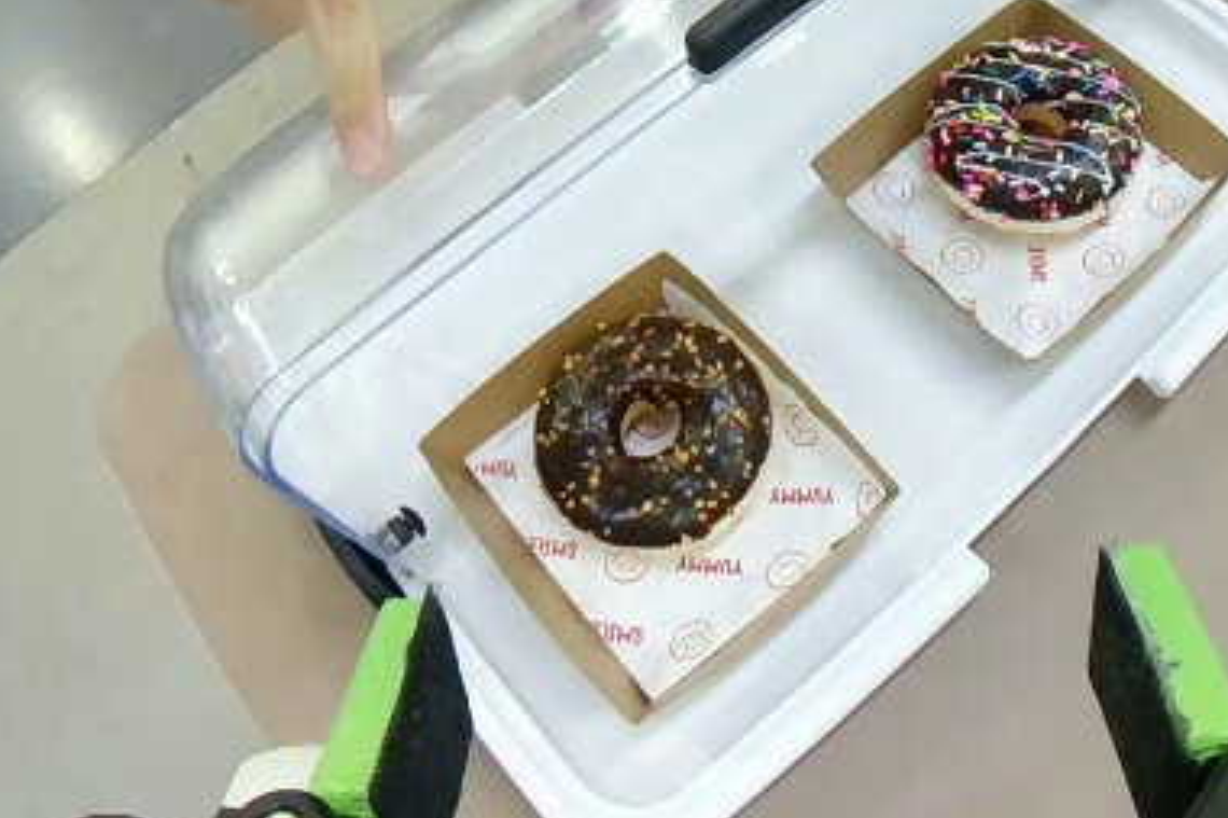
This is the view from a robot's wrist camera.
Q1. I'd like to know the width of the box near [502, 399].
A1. Maybe 137 millimetres.

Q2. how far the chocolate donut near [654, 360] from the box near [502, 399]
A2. I'd say 69 millimetres.

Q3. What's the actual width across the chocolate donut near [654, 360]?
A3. roughly 89 millimetres

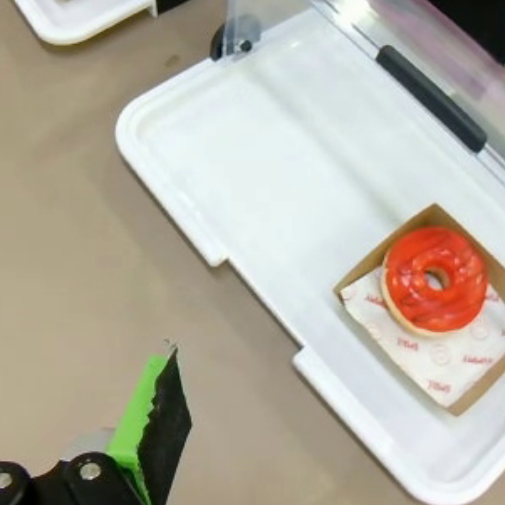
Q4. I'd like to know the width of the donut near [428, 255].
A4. Maybe 91 millimetres.

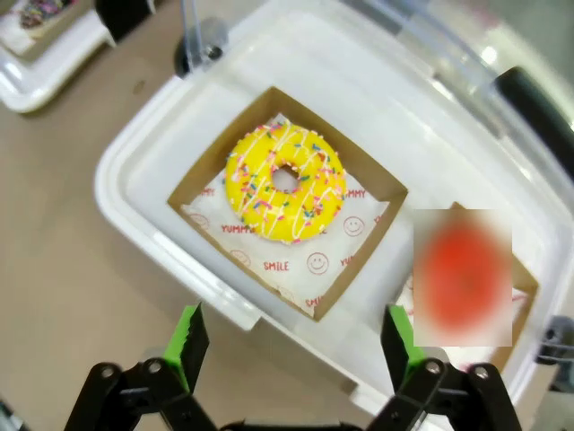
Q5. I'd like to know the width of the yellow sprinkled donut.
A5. Maybe 90 millimetres.

